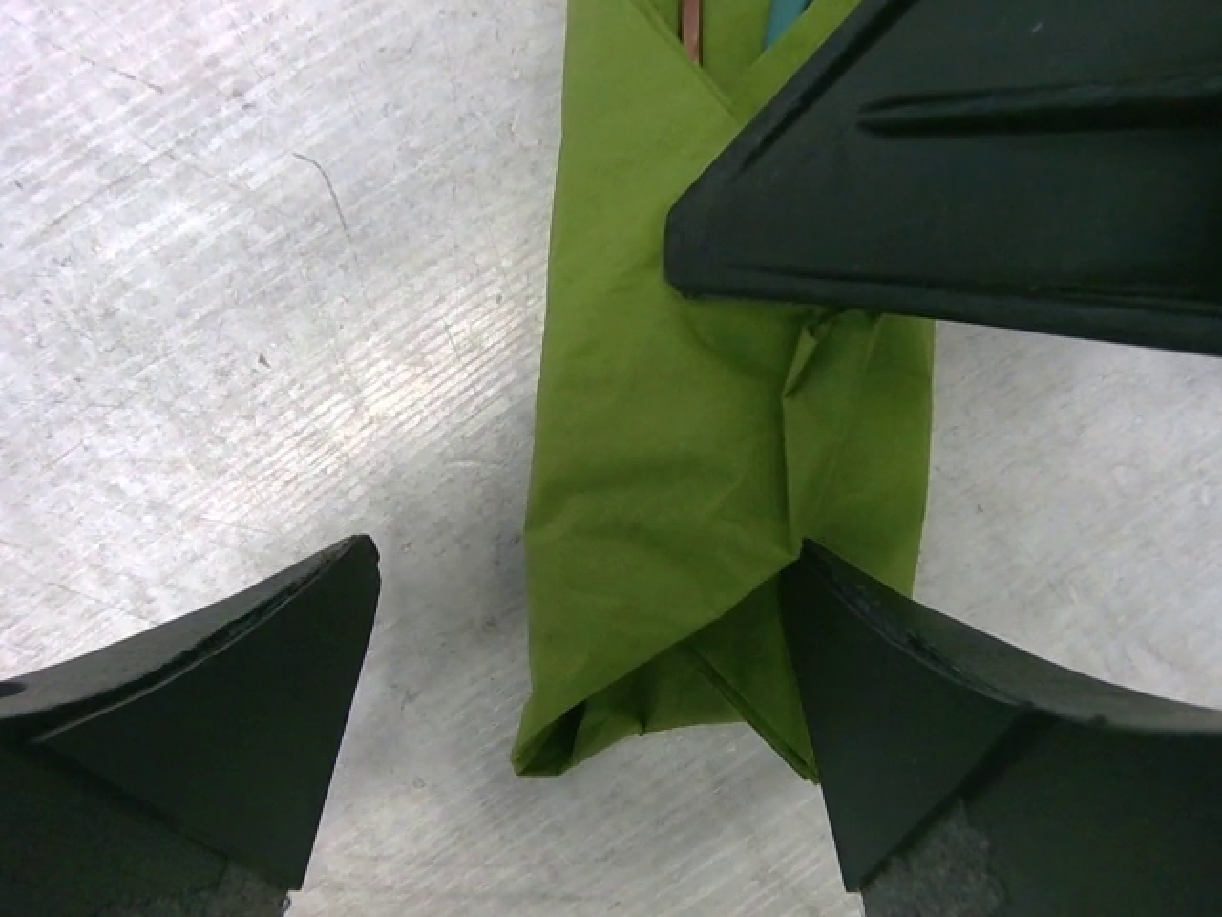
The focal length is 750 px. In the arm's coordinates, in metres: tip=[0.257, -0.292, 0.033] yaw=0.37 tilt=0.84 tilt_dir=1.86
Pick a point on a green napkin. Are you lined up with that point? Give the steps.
Green napkin: at (715, 434)
Going straight down, the gripper lands at: (581, 553)
Offset right in the picture ≈ 0.021 m
Offset up in the picture ≈ 0.024 m
Picture right, in the arm's axes = (cos(yaw), sin(yaw)) = (cos(0.37), sin(0.37)) = (0.932, 0.362)
Picture up, in the arm's axes = (-sin(yaw), cos(yaw)) = (-0.362, 0.932)
Move = offset right × picture right + offset up × picture up = 0.021 × (0.932, 0.362) + 0.024 × (-0.362, 0.932) = (0.011, 0.030) m
Target = tip + move = (0.257, -0.292) + (0.011, 0.030) = (0.268, -0.262) m
Length of the move = √(0.011² + 0.030²) = 0.032 m
Lined up (within 0.02 m)? 0.032 ≥ 0.02, so no
